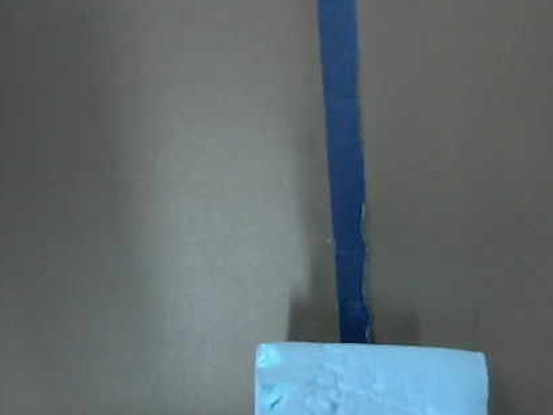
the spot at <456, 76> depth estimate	6.4 inches.
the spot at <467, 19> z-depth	6.2 inches.
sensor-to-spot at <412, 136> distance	6.6 inches.
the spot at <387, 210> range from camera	6.8 inches.
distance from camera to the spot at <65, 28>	6.9 inches.
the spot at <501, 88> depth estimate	6.3 inches.
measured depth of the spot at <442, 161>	6.6 inches.
